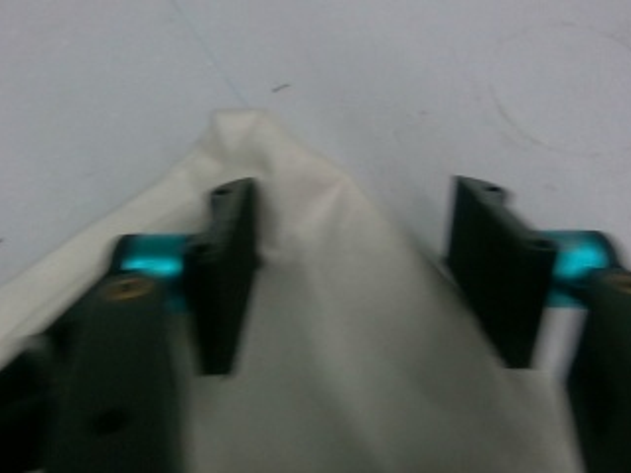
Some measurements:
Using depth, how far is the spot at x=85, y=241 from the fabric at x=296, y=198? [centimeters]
Best guess: 5.7cm.
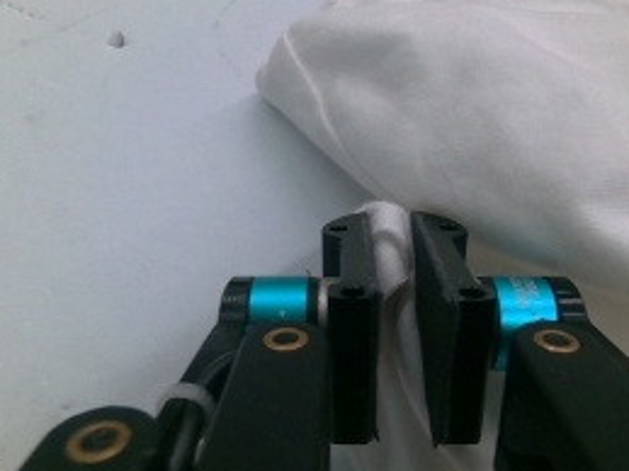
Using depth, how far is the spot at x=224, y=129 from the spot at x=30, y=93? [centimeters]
Best guess: 5.9cm.
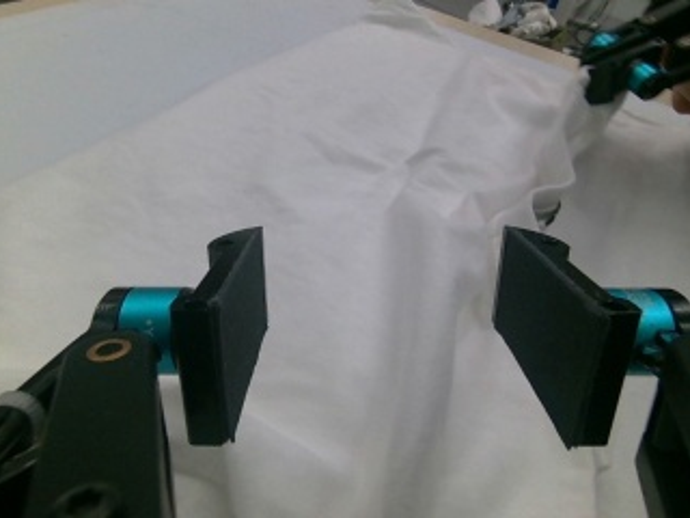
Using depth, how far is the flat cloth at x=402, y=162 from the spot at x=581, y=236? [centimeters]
Best guess: 11.1cm.
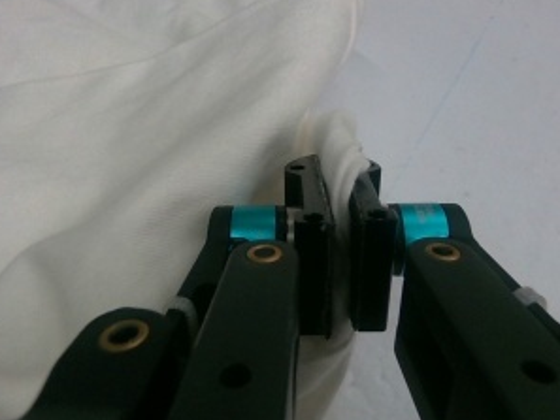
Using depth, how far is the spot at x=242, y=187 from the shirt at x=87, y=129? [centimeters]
Best guess: 5.9cm.
